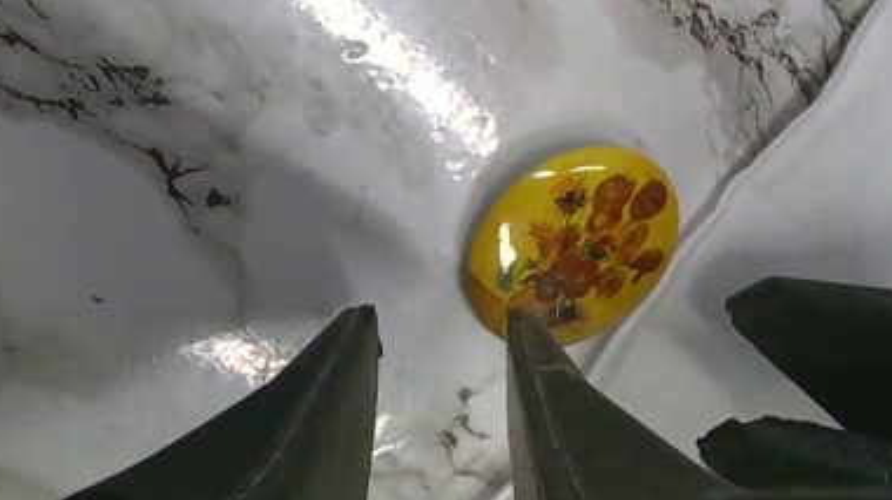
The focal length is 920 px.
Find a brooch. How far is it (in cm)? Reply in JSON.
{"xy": [571, 242], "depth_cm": 16.8}
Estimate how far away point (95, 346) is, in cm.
13.8
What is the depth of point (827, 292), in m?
0.174
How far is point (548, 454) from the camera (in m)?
0.089
